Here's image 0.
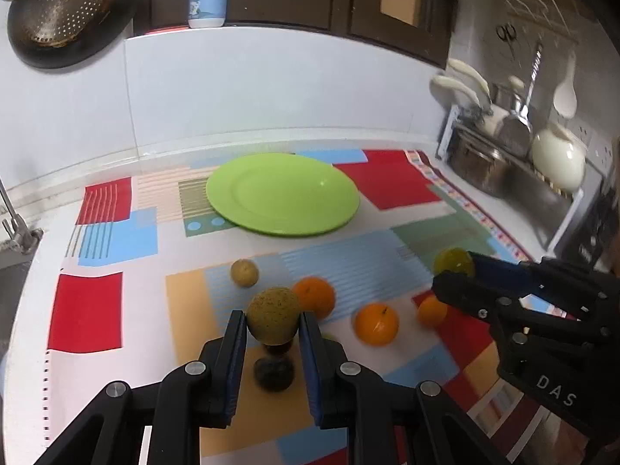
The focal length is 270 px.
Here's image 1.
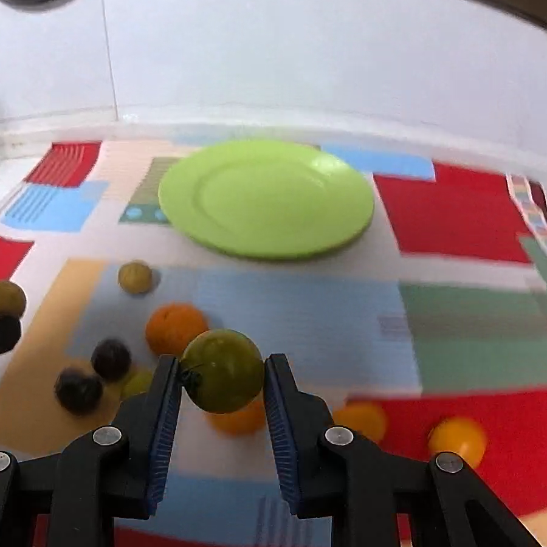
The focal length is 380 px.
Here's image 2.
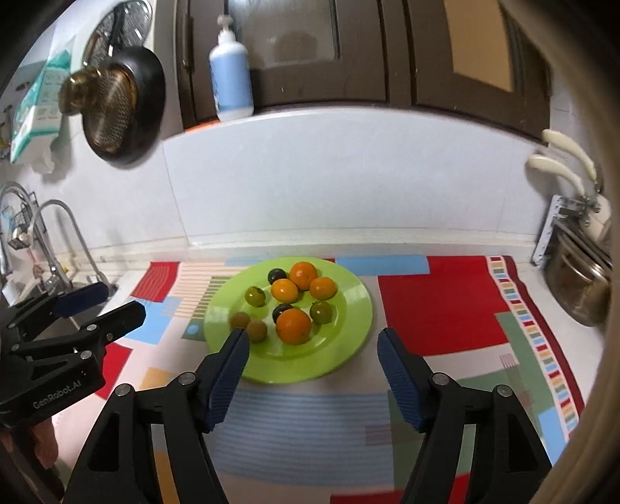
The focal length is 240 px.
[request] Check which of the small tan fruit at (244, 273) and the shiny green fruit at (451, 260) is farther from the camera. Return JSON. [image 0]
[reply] {"value": "small tan fruit"}
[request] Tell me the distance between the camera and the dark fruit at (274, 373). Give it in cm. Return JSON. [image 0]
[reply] {"value_cm": 18}
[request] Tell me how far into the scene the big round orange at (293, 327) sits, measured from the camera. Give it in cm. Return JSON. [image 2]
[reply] {"value_cm": 25}
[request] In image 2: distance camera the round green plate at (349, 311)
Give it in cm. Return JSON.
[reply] {"value_cm": 30}
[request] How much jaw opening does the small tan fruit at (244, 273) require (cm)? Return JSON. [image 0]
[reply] {"value_cm": 3}
